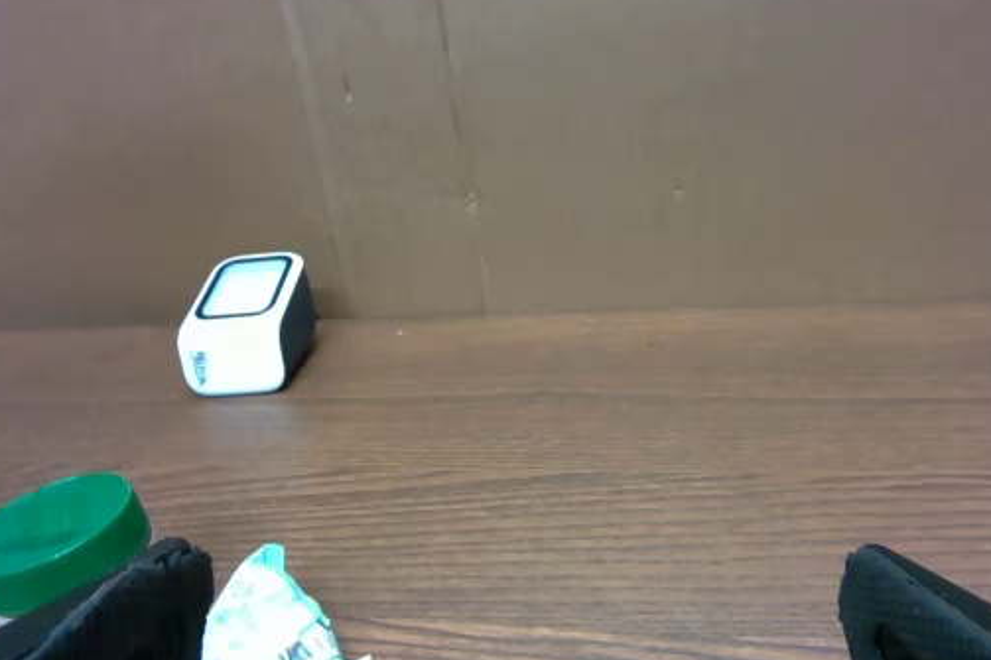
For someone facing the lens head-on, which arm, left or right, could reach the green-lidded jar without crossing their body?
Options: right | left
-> right
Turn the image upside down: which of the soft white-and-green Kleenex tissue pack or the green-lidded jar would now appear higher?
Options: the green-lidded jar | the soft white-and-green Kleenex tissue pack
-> the soft white-and-green Kleenex tissue pack
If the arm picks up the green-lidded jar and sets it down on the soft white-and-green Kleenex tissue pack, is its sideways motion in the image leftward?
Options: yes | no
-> no
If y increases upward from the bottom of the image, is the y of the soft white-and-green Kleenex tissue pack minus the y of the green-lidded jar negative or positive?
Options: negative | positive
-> negative
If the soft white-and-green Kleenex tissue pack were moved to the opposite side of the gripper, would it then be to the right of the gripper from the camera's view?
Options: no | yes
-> yes
